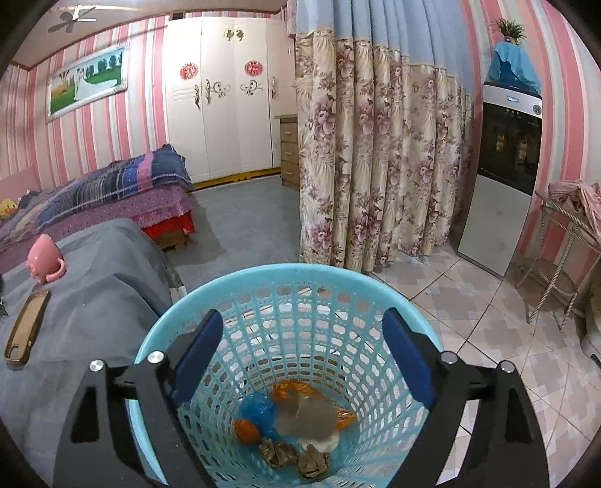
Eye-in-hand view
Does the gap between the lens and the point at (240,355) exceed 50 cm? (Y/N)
N
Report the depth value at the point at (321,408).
about 29.3 cm
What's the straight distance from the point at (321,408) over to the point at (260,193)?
about 207.7 cm
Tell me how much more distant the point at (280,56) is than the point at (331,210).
about 137.4 cm
